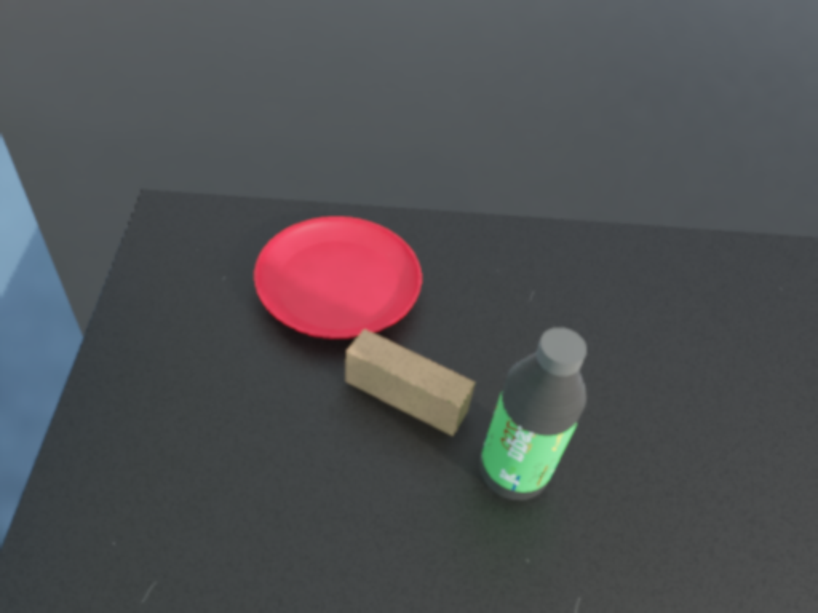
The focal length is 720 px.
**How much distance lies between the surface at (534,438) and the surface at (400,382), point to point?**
13.2 cm

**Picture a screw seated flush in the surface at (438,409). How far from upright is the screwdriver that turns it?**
90 deg

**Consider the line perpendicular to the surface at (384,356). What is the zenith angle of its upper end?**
1 deg

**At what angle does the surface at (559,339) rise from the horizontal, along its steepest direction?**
0 deg

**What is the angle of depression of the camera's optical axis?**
48 deg

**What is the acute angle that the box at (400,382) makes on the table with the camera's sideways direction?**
28 deg

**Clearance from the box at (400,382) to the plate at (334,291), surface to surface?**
1.3 cm

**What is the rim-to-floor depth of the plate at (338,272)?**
1.5 cm

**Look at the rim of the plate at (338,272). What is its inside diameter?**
15.4 cm

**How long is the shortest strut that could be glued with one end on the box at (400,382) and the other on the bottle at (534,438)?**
2.8 cm

